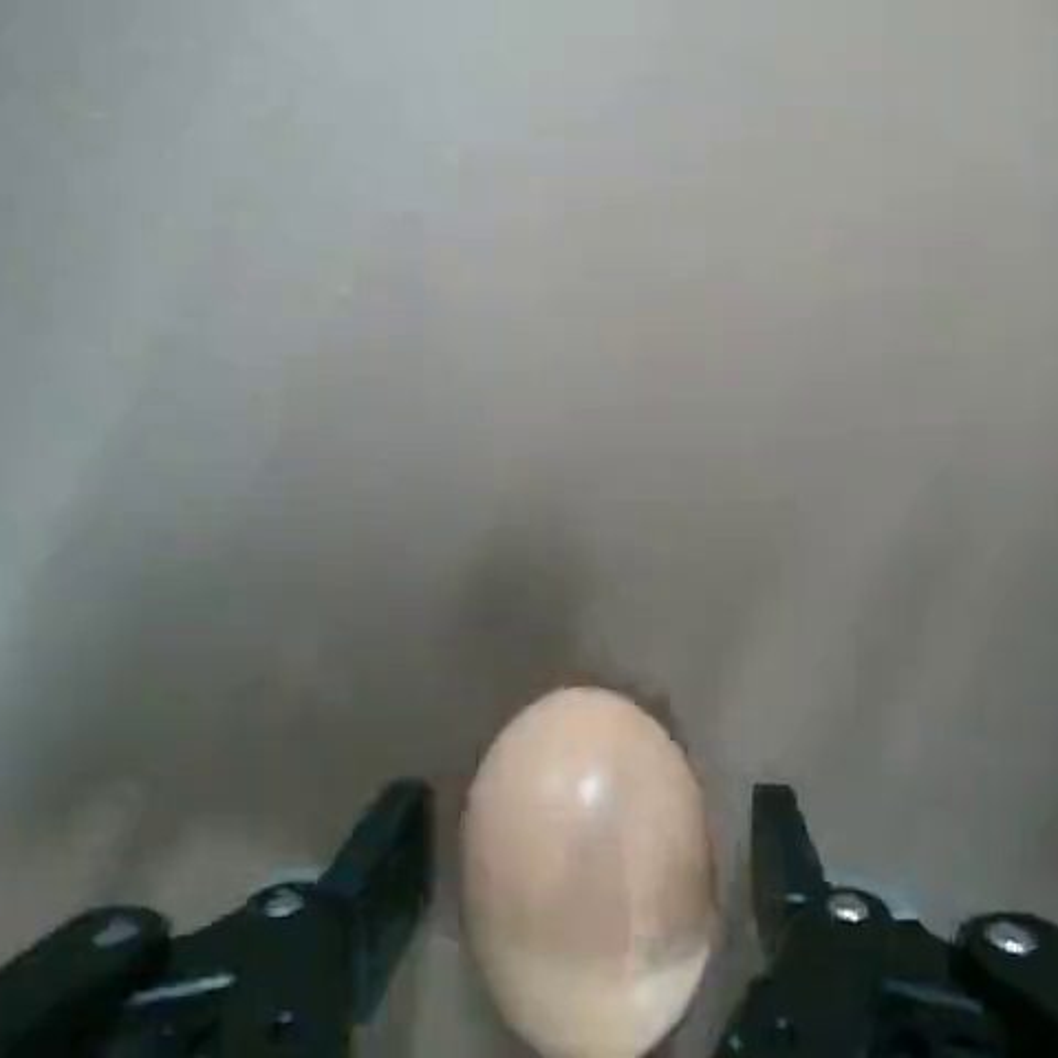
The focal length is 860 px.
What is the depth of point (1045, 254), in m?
0.181
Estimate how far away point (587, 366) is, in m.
0.156
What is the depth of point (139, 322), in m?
0.139
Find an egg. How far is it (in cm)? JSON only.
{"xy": [587, 849], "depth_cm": 12.0}
